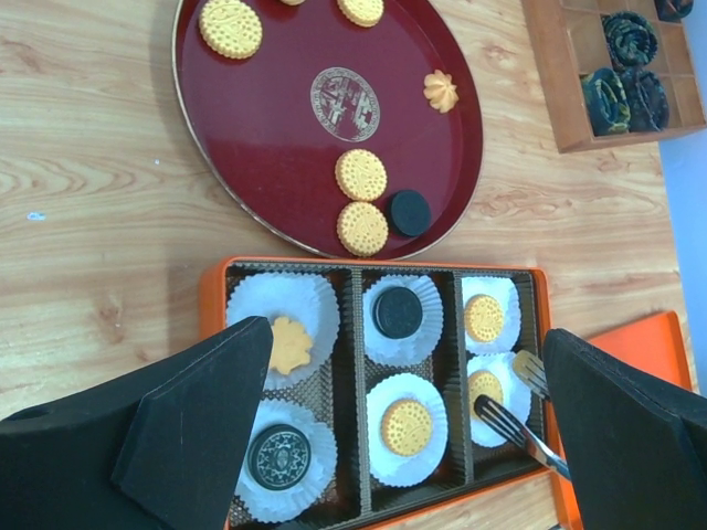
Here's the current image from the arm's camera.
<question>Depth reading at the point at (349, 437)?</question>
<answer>Somewhere near 14.6 inches.</answer>
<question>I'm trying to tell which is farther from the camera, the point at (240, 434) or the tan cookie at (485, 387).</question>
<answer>That's the tan cookie at (485, 387).</answer>
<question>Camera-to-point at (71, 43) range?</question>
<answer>Roughly 13.7 inches from the viewpoint.</answer>
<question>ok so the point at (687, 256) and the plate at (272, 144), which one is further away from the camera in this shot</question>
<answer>The point at (687, 256) is further.</answer>
